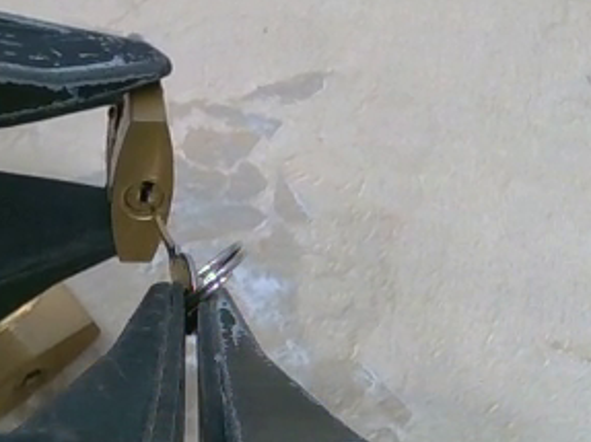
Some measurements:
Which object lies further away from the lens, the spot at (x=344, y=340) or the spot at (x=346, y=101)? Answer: The spot at (x=346, y=101).
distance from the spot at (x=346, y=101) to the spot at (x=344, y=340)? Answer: 3.9 inches.
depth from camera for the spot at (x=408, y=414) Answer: 9.8 inches.
